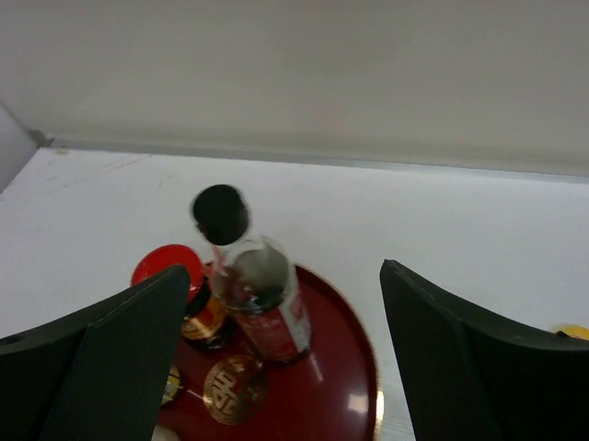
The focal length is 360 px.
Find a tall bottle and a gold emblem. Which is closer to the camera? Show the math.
Tall bottle: pixel (254, 280), depth ≈ 25.6 cm
Gold emblem: pixel (236, 383), depth ≈ 38.8 cm
Depths: 25.6 < 38.8
Answer: tall bottle
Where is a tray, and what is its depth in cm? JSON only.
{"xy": [324, 397], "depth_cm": 36.9}
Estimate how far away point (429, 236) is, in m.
0.463
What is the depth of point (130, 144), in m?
0.657
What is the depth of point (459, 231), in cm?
46.2
